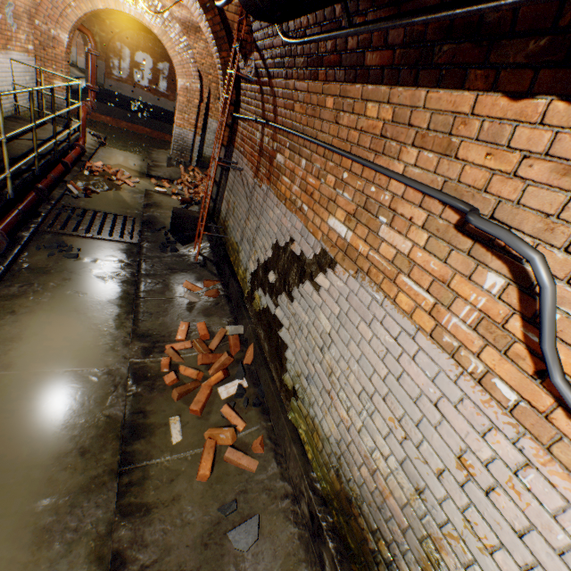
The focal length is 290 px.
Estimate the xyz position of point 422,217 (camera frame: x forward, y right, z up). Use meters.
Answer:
(1.62, 0.78, 0.39)

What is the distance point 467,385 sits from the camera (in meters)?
1.37

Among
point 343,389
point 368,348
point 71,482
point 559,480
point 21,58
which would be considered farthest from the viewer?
point 21,58

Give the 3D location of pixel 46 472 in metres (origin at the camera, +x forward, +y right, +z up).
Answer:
(2.41, -2.02, -1.58)

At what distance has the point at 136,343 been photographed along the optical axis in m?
3.66

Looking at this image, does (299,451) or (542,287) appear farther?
(299,451)

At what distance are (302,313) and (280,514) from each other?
1.67m

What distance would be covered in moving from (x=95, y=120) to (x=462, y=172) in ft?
81.5

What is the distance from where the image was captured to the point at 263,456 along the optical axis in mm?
2686

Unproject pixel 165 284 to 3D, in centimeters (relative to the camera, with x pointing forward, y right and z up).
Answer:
(486, -204, 2)

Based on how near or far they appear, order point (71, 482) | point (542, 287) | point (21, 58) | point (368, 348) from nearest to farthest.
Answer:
point (542, 287), point (368, 348), point (71, 482), point (21, 58)

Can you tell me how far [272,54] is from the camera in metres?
3.30

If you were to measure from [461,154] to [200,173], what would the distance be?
1133cm

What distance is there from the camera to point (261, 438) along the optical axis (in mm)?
2787

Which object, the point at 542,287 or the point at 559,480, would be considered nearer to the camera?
the point at 542,287

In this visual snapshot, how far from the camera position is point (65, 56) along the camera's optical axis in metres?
8.48

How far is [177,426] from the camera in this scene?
289 cm

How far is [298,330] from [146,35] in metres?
25.8

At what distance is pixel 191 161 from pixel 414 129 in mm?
11166

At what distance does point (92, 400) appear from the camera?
9.94ft

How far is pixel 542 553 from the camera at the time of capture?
3.57 feet

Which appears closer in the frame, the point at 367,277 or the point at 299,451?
the point at 367,277

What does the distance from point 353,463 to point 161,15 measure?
39.7 ft
